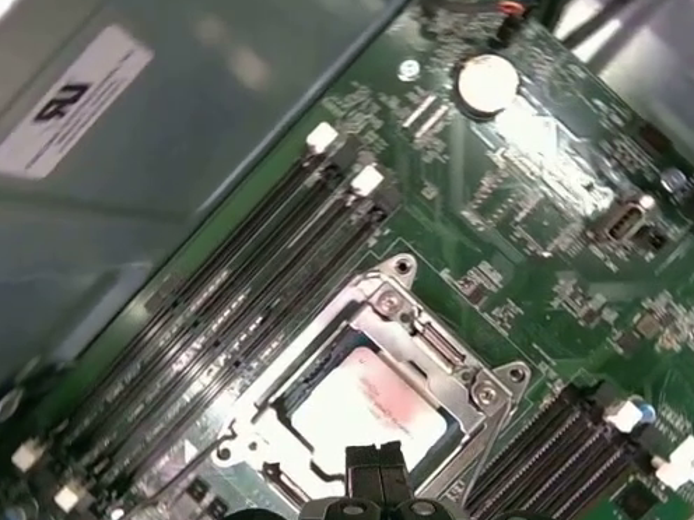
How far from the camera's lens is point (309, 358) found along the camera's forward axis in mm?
197

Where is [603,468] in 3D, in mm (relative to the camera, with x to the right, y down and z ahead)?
(89, 72, 192)

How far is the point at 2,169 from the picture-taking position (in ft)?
0.283

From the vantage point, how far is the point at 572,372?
7.79 inches

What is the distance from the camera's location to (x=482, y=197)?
19.7 centimetres

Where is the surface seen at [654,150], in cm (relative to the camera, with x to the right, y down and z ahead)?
(10.6, -3.8, 19.0)

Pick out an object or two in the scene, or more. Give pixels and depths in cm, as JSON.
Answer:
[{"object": "cpu cover", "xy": [449, 359], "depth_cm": 19.3}]

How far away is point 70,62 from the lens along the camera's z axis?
80mm

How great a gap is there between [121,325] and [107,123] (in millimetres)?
118

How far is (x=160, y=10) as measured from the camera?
0.088 meters

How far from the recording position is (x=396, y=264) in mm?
199

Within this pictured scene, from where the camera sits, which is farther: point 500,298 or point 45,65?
point 500,298

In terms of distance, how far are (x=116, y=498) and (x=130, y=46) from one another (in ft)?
0.560

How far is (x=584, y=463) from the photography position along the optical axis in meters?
0.193

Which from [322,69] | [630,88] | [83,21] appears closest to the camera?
[83,21]

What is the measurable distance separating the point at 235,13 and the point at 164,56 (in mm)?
19

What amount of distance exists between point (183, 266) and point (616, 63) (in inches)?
7.03

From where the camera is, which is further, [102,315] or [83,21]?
[102,315]
